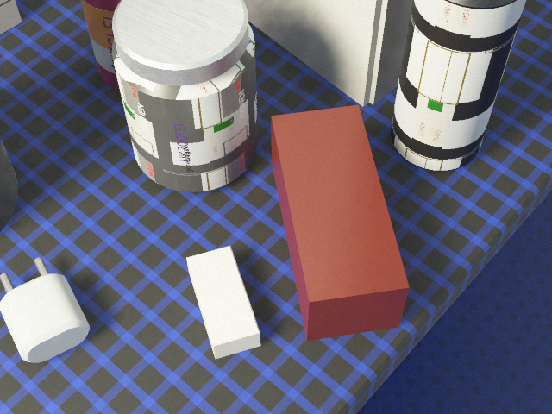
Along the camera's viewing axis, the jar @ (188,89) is 426mm out.
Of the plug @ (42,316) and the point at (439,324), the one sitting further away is the point at (439,324).
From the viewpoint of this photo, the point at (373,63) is 507mm away.
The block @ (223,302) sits 442mm from the camera.
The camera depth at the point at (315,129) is 470mm.
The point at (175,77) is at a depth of 417mm.
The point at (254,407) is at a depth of 429mm.
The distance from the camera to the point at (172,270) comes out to 471mm.
